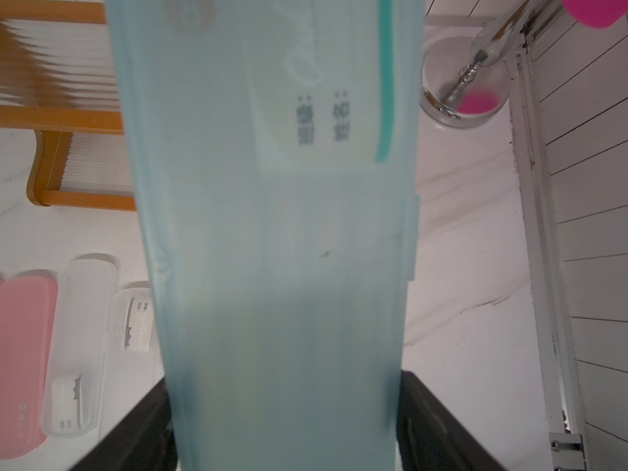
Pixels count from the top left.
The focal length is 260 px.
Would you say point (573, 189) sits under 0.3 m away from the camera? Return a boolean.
False

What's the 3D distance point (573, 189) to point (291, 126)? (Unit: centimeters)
That's roughly 56.6 cm.

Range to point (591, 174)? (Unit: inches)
It's about 17.0 in away.

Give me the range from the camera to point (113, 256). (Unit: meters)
Looks like 0.374 m.

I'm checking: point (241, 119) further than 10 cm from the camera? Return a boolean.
False

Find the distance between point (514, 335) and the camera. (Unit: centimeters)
It's 39.9 cm away.

